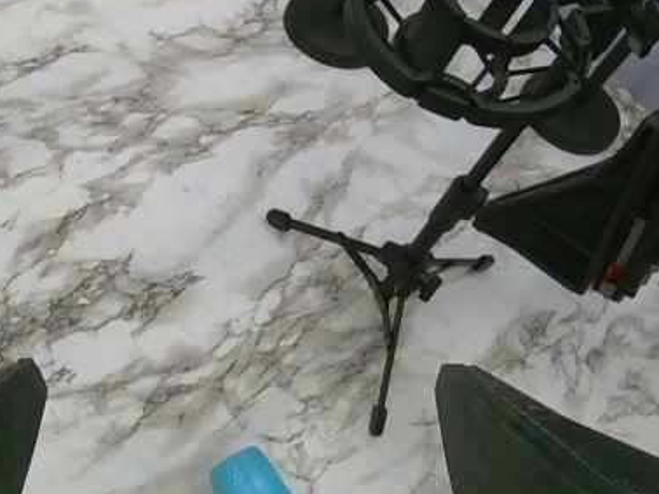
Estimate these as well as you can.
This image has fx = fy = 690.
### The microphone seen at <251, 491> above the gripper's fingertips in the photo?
No.

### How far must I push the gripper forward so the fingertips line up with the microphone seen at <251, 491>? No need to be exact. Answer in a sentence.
In the gripper's forward direction, the gap from the tips to the microphone seen at <251, 491> measures 10 centimetres.

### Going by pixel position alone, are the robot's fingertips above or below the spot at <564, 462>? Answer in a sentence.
In the shot, the robot's fingertips are above the spot at <564, 462>.

